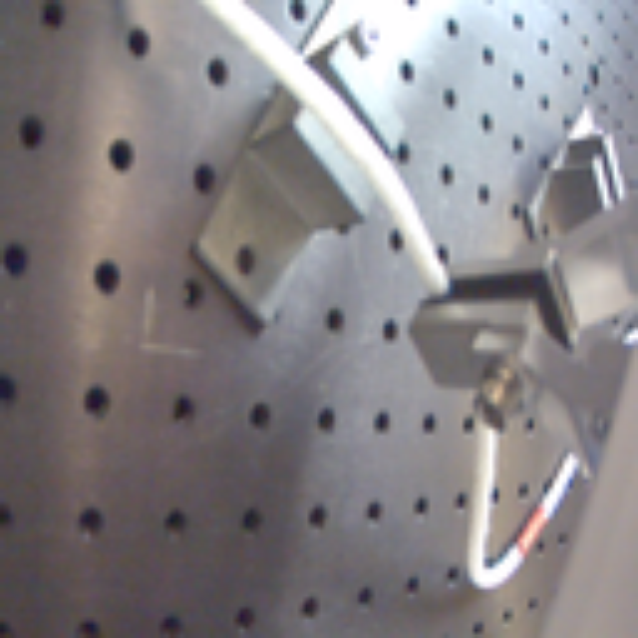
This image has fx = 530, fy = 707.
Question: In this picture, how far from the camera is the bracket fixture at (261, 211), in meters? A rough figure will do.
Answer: 0.15 m.

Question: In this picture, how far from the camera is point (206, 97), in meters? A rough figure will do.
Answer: 0.14 m.

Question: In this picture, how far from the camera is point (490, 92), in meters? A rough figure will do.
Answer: 0.22 m.

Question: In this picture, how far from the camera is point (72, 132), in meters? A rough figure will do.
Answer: 0.12 m.

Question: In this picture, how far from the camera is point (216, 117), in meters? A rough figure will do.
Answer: 0.14 m.

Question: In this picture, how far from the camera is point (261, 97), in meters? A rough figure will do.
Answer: 0.15 m.

